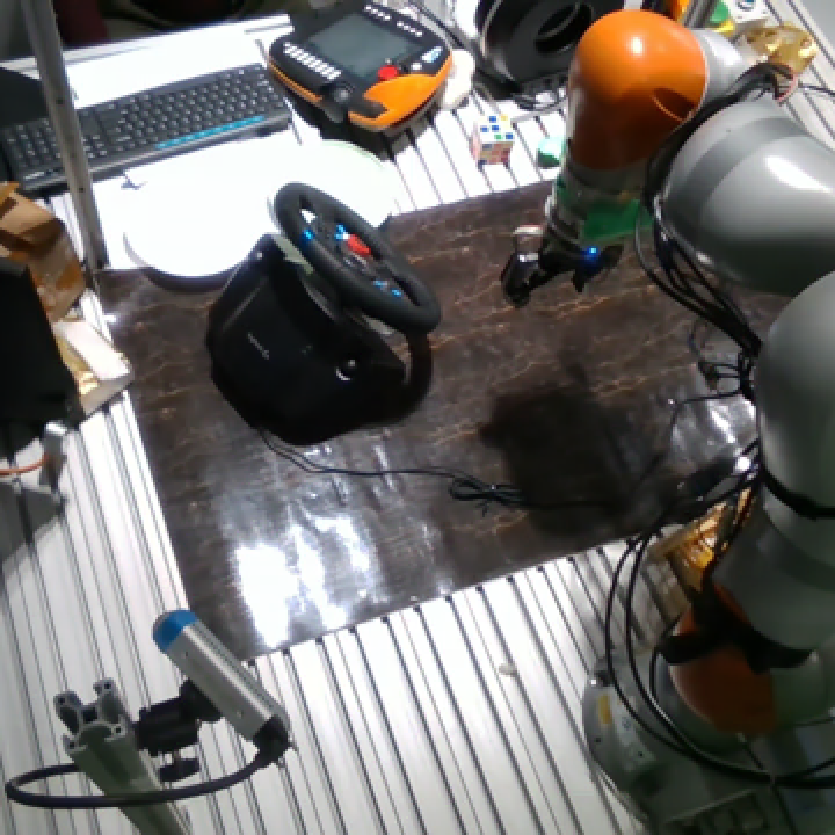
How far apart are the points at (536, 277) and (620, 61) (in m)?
0.354
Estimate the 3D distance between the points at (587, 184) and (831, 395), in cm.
45.0
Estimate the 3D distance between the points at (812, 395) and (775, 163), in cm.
21.6
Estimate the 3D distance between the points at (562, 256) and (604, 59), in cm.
28.9
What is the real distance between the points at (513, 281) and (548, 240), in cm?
6.8
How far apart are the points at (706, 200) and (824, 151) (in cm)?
9.6
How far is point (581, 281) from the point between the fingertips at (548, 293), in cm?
4.4
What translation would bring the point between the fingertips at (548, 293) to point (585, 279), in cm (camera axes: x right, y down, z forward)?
4.5, -1.6, -1.4
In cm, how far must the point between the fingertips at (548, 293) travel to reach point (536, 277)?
7.7
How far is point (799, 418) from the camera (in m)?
0.732
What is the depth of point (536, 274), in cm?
127.0
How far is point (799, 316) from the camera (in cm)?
73.2
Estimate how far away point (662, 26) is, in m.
0.961
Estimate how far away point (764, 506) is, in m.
0.882
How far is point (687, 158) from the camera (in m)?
0.878
